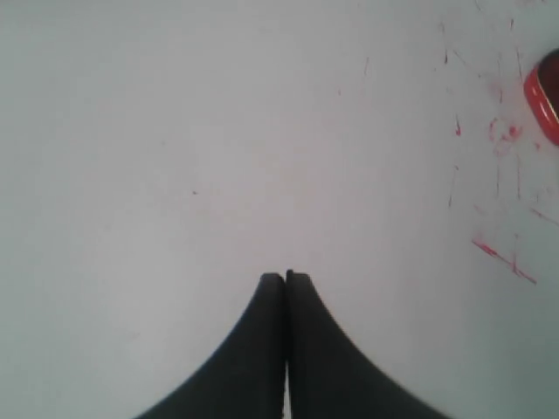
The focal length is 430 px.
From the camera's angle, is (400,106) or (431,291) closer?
(431,291)

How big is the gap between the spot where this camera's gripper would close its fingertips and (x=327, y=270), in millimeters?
193

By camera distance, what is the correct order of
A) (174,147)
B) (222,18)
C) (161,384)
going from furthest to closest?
(222,18)
(174,147)
(161,384)

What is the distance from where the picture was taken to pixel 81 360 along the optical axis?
29.4 centimetres

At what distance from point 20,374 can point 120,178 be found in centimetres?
14.8

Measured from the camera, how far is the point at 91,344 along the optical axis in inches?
11.68

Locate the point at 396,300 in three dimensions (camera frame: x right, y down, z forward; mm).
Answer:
(83, 77, 301)

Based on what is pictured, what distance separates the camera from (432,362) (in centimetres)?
28.9

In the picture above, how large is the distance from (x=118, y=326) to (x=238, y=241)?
10.0cm

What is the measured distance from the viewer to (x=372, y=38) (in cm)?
36.4

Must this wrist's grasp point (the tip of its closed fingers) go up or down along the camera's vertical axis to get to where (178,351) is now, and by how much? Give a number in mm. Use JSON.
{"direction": "down", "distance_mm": 78}

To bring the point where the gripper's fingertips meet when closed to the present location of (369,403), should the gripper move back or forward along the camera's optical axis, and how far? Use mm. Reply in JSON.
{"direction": "back", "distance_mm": 58}

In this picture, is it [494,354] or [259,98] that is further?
[259,98]

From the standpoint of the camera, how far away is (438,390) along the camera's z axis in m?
0.284

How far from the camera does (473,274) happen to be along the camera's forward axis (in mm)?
305

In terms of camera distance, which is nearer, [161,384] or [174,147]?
[161,384]

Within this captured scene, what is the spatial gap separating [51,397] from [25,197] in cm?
14.4

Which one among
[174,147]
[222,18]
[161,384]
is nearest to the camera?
[161,384]

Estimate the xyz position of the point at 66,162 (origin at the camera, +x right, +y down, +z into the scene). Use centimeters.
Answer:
(-16.4, -2.1, 33.7)

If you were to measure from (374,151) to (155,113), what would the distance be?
0.177 m

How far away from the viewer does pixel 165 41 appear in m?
0.369

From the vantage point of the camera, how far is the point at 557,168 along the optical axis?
0.326 m

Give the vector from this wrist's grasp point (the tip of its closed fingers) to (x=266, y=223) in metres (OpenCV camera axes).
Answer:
(-0.010, -0.007, 0.200)

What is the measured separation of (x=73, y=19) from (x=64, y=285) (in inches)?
9.02

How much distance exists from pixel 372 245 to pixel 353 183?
0.049m

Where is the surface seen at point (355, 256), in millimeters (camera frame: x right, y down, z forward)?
(55, 48, 310)

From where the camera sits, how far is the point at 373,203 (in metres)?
0.322
